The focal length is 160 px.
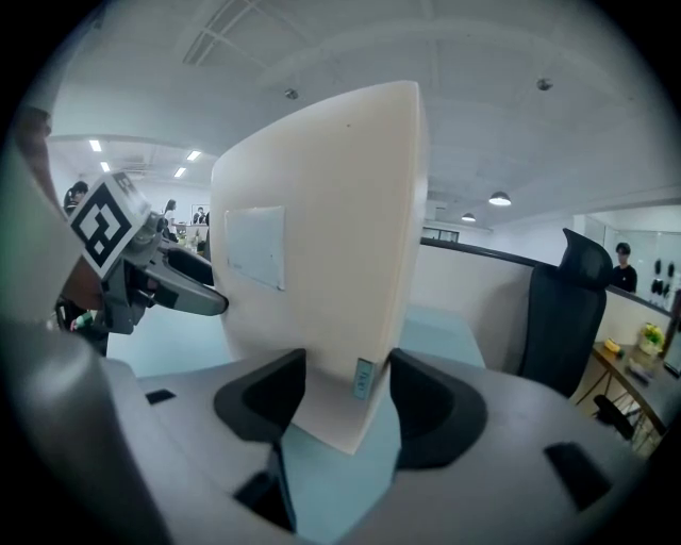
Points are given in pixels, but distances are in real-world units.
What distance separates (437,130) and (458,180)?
232.9cm

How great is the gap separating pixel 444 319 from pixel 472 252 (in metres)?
0.269

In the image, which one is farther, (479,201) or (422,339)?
(479,201)

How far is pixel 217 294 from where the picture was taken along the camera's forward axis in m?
0.145

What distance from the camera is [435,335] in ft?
1.369

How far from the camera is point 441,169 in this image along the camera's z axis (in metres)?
3.879

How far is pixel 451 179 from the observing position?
4185 millimetres

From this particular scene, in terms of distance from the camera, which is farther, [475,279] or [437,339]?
[475,279]

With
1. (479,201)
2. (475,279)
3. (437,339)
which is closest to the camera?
(437,339)

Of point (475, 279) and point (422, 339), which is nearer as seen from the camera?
point (422, 339)

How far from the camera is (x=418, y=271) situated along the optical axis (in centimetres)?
59.5

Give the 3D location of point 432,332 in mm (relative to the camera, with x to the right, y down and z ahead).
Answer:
(255, 193, 432)

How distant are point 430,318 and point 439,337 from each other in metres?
0.112

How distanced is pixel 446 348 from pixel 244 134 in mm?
3497

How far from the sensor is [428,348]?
36.3 cm

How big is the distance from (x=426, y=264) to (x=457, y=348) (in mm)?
320

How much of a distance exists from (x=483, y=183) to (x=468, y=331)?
223.00 inches

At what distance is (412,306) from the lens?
61.4 cm

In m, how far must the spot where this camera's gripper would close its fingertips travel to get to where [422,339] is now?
0.395

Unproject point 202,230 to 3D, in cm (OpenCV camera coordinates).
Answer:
(-144.9, -38.3, 124.4)

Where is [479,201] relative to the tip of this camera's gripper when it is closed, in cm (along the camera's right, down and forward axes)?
(479.6, -250.9, 450.6)

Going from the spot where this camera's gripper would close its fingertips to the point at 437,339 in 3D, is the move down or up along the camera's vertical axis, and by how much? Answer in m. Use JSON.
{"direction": "down", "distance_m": 0.149}

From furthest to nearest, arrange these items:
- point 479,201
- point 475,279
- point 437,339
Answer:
point 479,201
point 475,279
point 437,339

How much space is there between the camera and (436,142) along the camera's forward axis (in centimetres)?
281.4

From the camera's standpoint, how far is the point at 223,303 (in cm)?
15.0

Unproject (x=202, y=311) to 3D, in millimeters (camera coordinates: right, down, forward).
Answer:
(-153, 45, 131)
